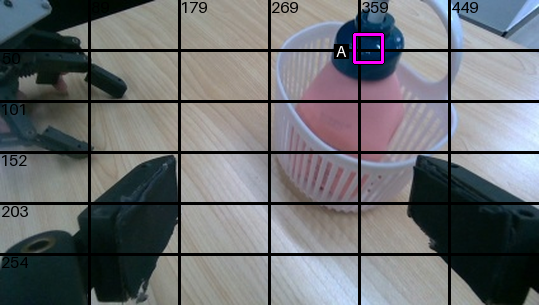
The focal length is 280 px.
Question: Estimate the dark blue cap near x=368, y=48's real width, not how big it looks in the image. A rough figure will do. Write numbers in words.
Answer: Thirty-five millimetres.

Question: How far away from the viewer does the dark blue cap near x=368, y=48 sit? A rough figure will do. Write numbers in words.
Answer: One hundred forty-six millimetres.

